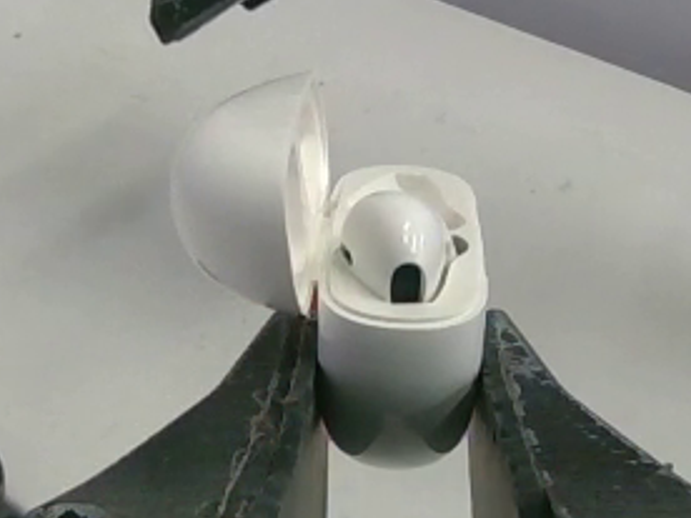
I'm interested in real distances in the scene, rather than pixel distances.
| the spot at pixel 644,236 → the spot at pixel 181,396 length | 11.5 inches. |
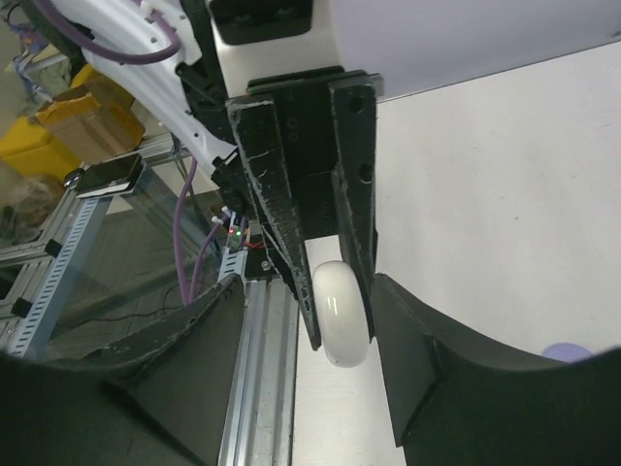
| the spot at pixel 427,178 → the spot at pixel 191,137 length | 12.5 inches. |
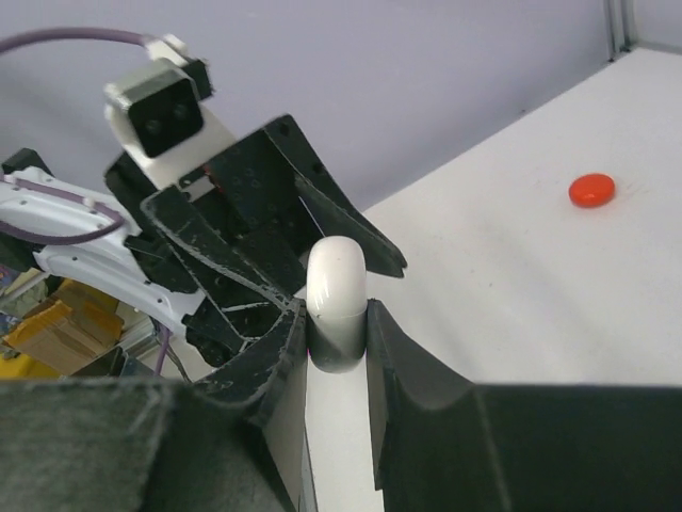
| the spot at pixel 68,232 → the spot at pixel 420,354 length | 16.8 inches. |
